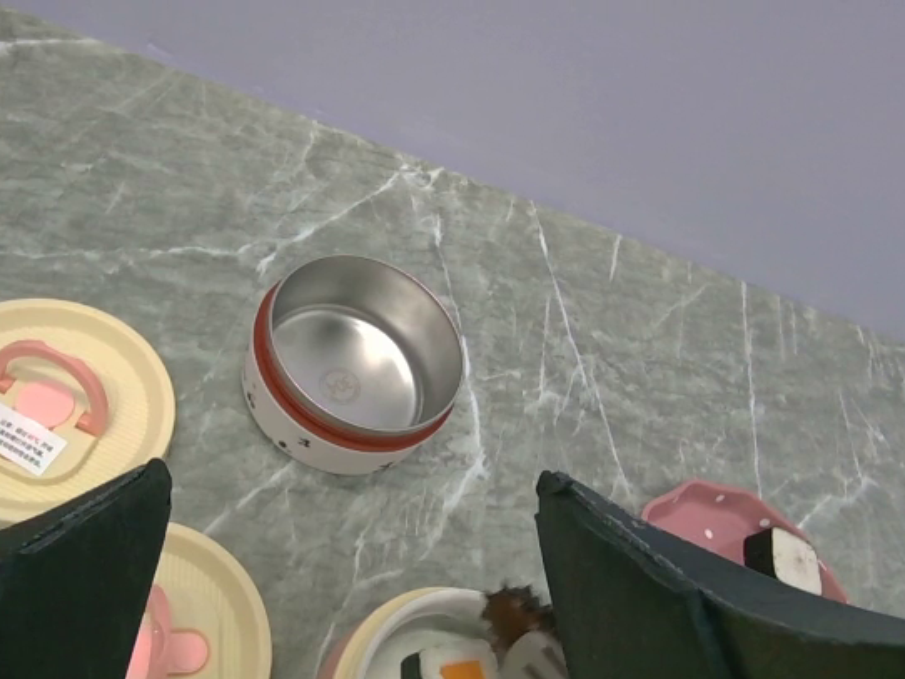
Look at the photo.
<question>What is the separation between the fingertips and the steel bowl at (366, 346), in centimeters?</question>
<answer>Approximately 25.1 cm.</answer>
<question>For alignment with the pink handle at (96, 421), what lateral step should the arm take, in centimeters?</question>
<answer>12.5 cm to the left.</answer>
<question>How far does the TCP still need to travel forward to reach the level of the pink handle at (96, 421), in centimeters?</question>
<answer>Approximately 10.3 cm.</answer>
